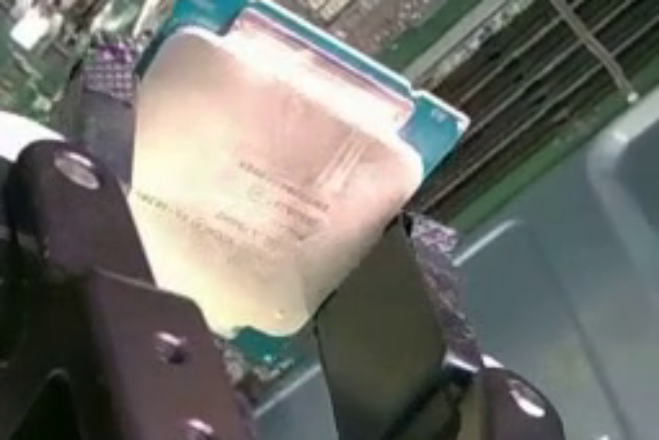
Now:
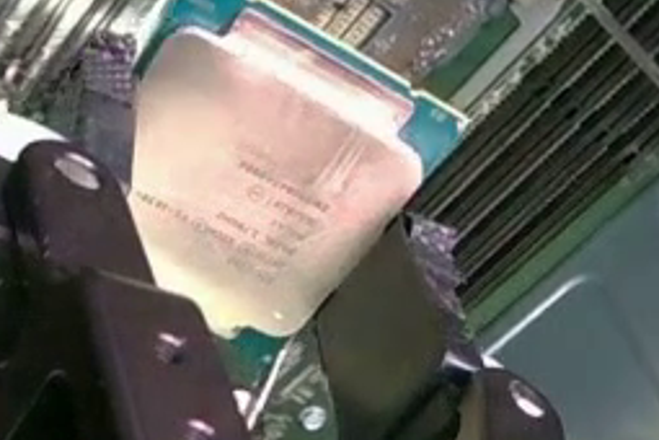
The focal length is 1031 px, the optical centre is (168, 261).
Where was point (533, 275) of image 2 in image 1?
[472, 218]
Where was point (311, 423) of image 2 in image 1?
hidden
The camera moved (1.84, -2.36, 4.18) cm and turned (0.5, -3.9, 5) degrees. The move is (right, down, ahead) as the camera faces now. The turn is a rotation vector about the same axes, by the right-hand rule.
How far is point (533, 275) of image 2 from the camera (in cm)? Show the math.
In image 1: (472, 218)
Lens distortion: small
Corrected for the turn = (472, 218) rotated by (-0.5, 3.9, -5) degrees = (545, 196)
Shift in y = 196 - 275 = -79 px
Pixels from centre = 196 - 261 = -65 px
Depth = (focal length * move down - pixels from centre * move ahead) / shift = (1031 * (-2.36) - (-65) * 4.18) / (-79) = (-2433.16 - (-271.7)) / (-79) = -2161.46 / (-79) = 27.4 cm
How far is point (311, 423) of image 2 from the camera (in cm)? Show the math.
In image 1: hidden, so can't triangulate
Estimated depth ~ 31.0 cm
